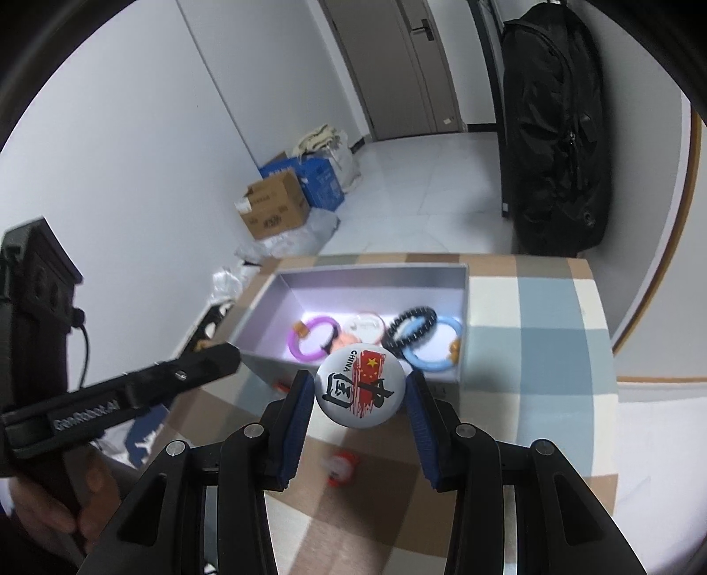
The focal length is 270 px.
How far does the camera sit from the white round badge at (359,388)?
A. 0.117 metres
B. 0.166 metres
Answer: A
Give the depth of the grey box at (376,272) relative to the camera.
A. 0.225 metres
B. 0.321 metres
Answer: A
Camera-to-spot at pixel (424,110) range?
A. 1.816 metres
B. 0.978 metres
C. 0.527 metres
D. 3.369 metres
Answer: A
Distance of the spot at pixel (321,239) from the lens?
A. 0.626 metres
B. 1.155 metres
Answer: B
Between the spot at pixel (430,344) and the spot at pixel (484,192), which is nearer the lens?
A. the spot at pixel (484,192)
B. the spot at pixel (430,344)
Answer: B
